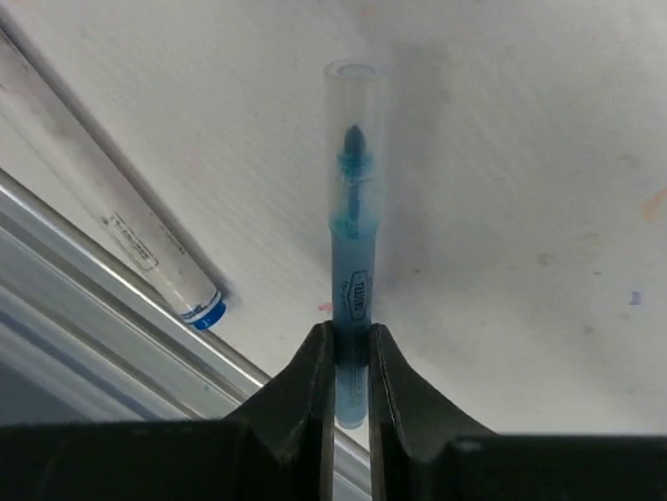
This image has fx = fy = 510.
Input: What's the distance to the spot at pixel (411, 433) from the camera position? Answer in a sentence.
Output: That's 0.074 m.
Input: Compute the depth of the blue pen near (352, 271) in camera coordinates. Tell me briefly.
Output: Close to 0.125 m.
Input: Work out how far the spot at pixel (200, 39) is from the blue pen near (352, 271). Answer in a sentence.
Output: The distance is about 0.072 m.
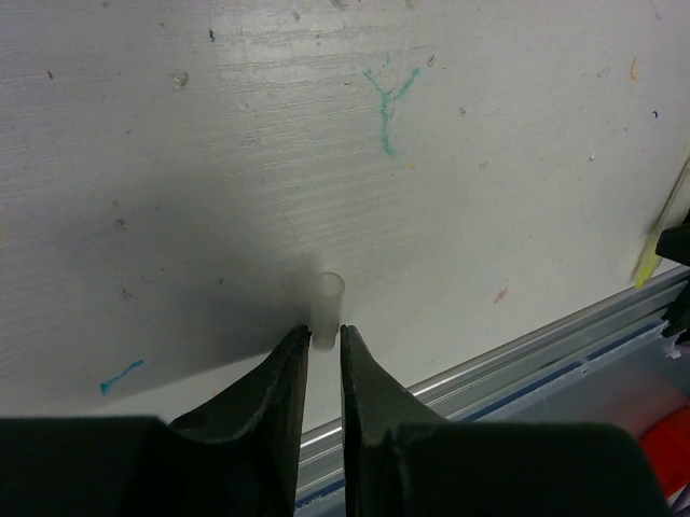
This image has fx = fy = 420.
Input: What's the distance to the spot at pixel (573, 136) from the camera position? Answer in a sentence.
Output: That's 0.150 m.
Input: Compute the depth of the spot at pixel (525, 110) in camera coordinates. Tell me briefly.
Output: Close to 0.132 m.
Input: Work out how far the spot at pixel (375, 190) is from the spot at pixel (385, 141). Answer in a sentence.
Output: The distance is about 0.015 m.
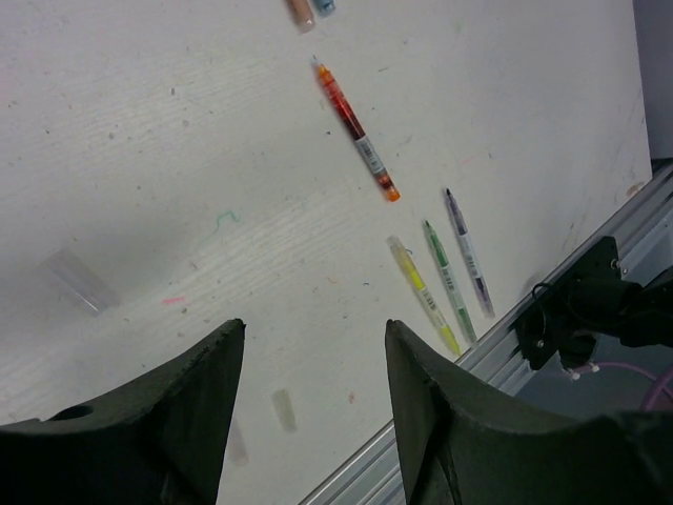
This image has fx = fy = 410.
Input: What's the distance to the red-orange pen near (354, 132) from the camera position? Answer in a sentence.
Output: That's 0.304 m.
Input: Compute the depth of the spot at pixel (104, 339) in camera coordinates. Tell me briefly.
Output: Close to 0.239 m.
Input: Work out how far the red-orange pen near (354, 132) is from the spot at pixel (369, 87). Answer in a sentence.
Output: The distance is about 0.040 m.
